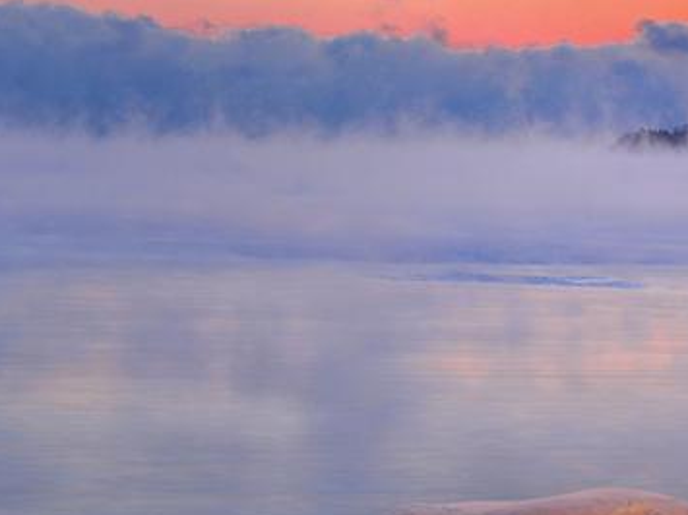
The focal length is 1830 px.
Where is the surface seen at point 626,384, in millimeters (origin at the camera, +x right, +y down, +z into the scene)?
(1859, 833, 12046)

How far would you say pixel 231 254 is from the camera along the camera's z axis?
18253 mm

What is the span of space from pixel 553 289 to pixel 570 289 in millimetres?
285

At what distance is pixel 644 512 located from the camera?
322 cm

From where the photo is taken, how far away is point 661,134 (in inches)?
726

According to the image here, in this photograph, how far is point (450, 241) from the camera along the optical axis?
18089mm

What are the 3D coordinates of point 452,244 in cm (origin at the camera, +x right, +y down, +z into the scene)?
(107, -12, 1800)

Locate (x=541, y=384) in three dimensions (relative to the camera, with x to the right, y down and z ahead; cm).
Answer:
(130, 84, 1211)

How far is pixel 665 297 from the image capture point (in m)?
16.4

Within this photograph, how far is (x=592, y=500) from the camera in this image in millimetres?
3214

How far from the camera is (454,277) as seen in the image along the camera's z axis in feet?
56.7

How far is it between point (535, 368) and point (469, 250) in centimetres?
537

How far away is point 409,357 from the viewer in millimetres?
13251

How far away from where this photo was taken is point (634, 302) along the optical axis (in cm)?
1595
